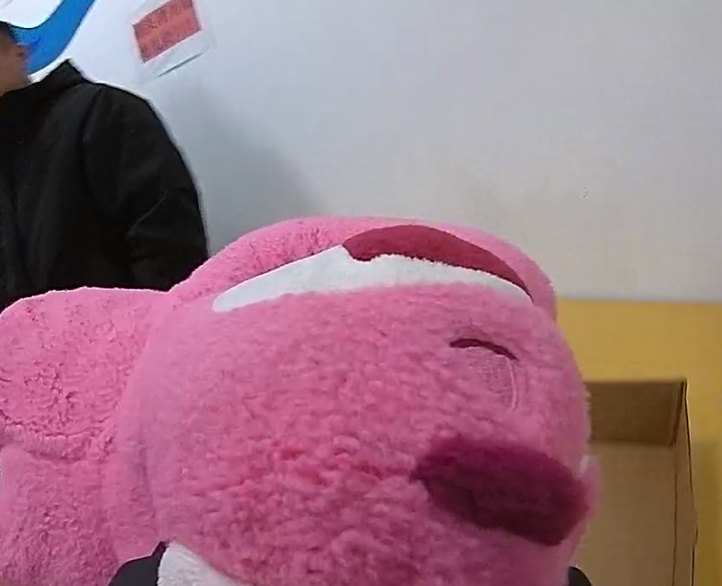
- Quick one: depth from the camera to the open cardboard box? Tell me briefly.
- Somewhere near 45.3 cm.
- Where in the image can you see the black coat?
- x=78, y=187
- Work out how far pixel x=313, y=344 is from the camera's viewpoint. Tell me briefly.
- The camera is 8.5 cm from pixel x=313, y=344.
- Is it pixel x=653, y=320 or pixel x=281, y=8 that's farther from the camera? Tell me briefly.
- Farther: pixel x=281, y=8
